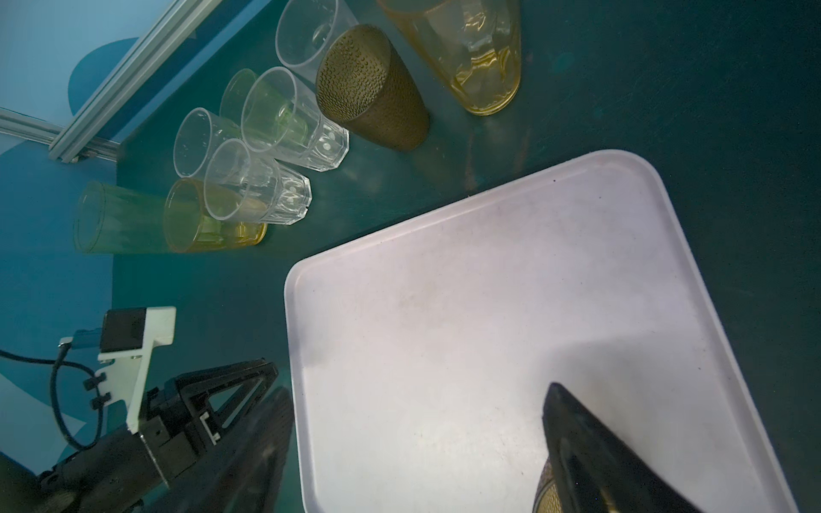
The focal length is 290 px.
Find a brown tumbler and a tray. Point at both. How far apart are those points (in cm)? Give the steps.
Brown tumbler: pixel (369, 97), depth ~ 22.4 cm
Tray: pixel (537, 284), depth ~ 24.0 cm
Difference in the image plane ~ 19.5 cm
Depth difference = 24.0 - 22.4 = 1.6 cm
Distance = sqrt(difference in the image plane**2 + depth difference**2) = sqrt(19.5**2 + 1.6**2) = 19.6 cm
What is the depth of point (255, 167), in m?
0.30
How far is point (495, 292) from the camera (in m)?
0.25
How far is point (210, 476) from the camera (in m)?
0.06
